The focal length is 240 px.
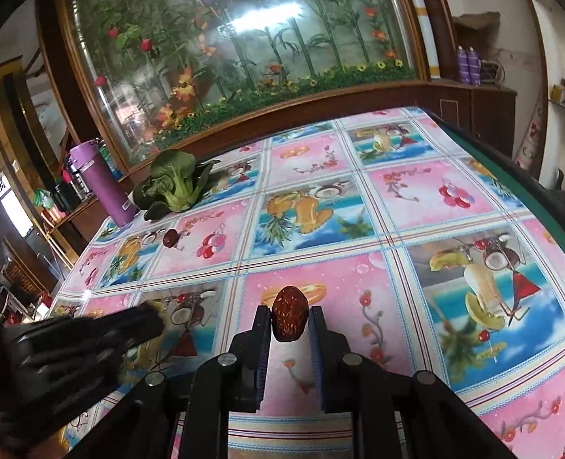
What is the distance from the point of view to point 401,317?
0.145 metres

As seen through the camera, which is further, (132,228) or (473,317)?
(132,228)

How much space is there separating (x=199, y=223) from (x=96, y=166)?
1.022 feet

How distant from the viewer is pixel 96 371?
7.5cm

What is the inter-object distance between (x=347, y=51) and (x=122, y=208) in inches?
47.82

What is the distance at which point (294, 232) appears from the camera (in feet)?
0.827

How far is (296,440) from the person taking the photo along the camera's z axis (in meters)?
0.102

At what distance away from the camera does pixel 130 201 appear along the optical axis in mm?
495

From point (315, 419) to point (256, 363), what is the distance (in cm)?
7.8

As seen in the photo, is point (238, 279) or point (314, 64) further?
point (314, 64)

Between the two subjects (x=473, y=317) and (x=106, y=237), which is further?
(x=106, y=237)

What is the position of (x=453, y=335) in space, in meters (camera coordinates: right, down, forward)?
(0.112, 0.067, 0.119)

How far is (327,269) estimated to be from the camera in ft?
0.654

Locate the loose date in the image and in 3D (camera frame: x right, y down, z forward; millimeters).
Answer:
(169, 237), at (-155, 9, 310)

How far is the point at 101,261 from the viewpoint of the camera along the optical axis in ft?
1.237

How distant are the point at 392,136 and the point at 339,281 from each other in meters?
0.303

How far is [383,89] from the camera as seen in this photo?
3.231 feet

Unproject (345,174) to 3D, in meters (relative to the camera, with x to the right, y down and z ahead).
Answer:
(0.085, -0.077, 0.320)

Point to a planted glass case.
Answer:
[232, 61]
